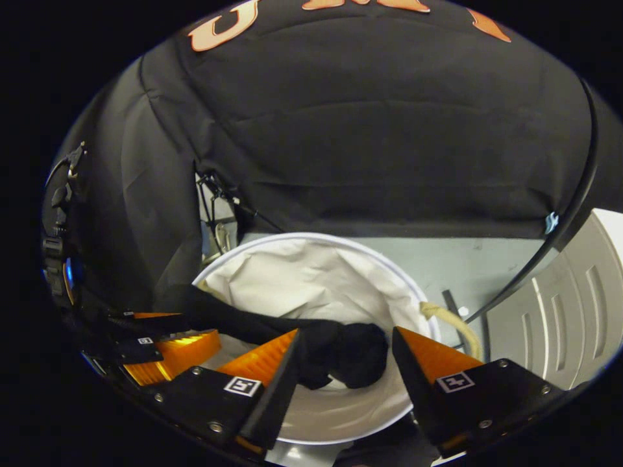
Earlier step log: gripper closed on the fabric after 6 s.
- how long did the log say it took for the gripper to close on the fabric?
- It took 6 s.
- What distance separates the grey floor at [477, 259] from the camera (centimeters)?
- 79.2 cm
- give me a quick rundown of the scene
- Gripper with black and orange fingers is over a white-lined container with some dark fabric in it. Black cloth hangs behind it with part of some orange lettering at the top. There's a light slotted plastic item on the right and a pale grey surface behind the container.
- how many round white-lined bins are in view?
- Just one
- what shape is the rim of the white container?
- It's round, showing as an oval from this angle.
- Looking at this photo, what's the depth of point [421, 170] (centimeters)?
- 67.9 cm
